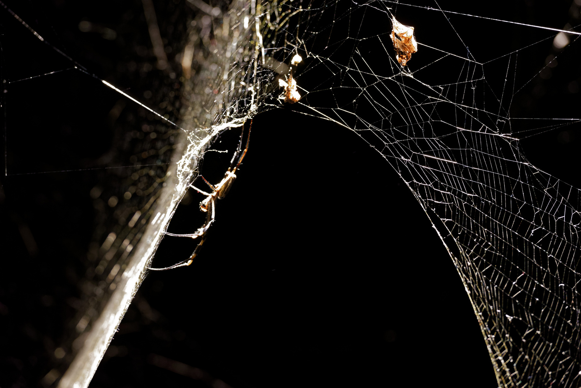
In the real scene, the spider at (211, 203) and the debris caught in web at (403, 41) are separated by 12 cm, point to point.
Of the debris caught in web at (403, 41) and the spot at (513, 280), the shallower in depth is the debris caught in web at (403, 41).
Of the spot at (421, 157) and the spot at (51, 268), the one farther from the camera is the spot at (51, 268).
